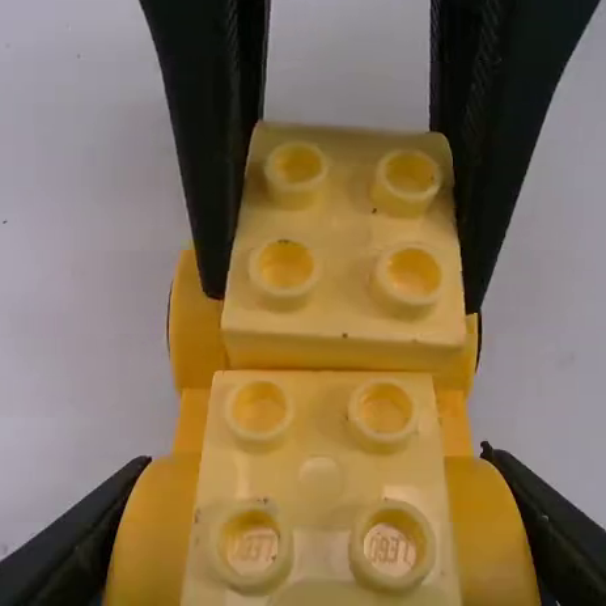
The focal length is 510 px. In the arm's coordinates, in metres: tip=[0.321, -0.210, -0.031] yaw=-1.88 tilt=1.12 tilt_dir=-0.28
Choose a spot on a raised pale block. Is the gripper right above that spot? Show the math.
Raised pale block: pixel (343, 240)
Where the gripper would land: (320, 482)
Offset right in the picture ≈ 0.007 m
Offset up in the picture ≈ 0.019 m
Picture right, in the arm's axes = (cos(yaw), sin(yaw)) = (cos(-1.88), sin(-1.88)) = (-0.304, -0.953)
Picture up, in the arm's axes = (-sin(yaw), cos(yaw)) = (0.953, -0.304)
Move = offset right × picture right + offset up × picture up = 0.007 × (-0.304, -0.953) + 0.019 × (0.953, -0.304) = (0.016, -0.012) m
Target = tip + move = (0.321, -0.210) + (0.016, -0.012) = (0.337, -0.222) m
Distance to move = √(0.016² + (-0.012)²) = 0.02000 m
Lined up (within 0.02 m)? 0.02000 ≥ 0.02, so no
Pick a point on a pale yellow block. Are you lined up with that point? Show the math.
Pale yellow block: pixel (322, 470)
Where the gripper would land: (320, 482)
Offset right in the picture ≈ 0.002 m
Offset up in the picture ≈ -0.010 m, after correcting for the viewing angle (in raw pixels, the point is above the landing spot)
Picture right, in the arm's axes = (cos(yaw), sin(yaw)) = (cos(-1.88), sin(-1.88)) = (-0.304, -0.953)
Picture up, in the arm's axes = (-sin(yaw), cos(yaw)) = (0.953, -0.304)
Move = offset right × picture right + offset up × picture up = 0.002 × (-0.304, -0.953) + (-0.010) × (0.953, -0.304) = (-0.010, 0.001) m
Target = tip + move = (0.321, -0.210) + (-0.010, 0.001) = (0.311, -0.209) m
Distance to move = √((-0.010)² + 0.001²) = 0.010 m
Lined up (within 0.02 m)? 0.010 < 0.02, so yes
